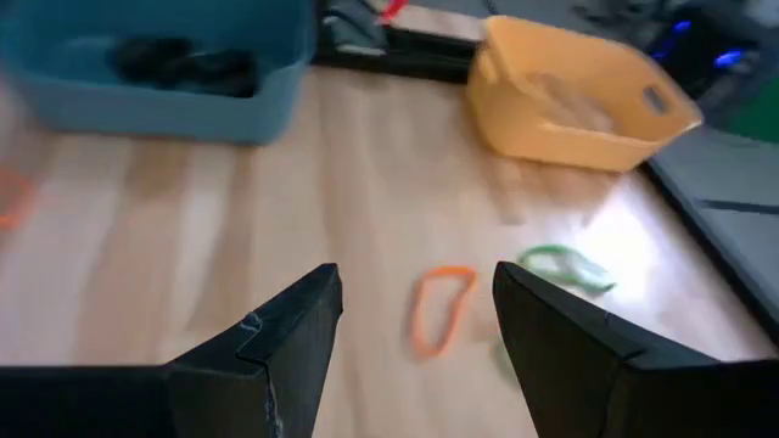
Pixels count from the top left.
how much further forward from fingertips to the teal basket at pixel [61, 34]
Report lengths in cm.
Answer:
24.6 cm
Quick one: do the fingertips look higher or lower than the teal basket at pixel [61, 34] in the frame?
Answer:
lower
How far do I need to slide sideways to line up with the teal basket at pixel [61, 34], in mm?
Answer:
271 mm to the left
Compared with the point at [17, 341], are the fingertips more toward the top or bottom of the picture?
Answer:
top
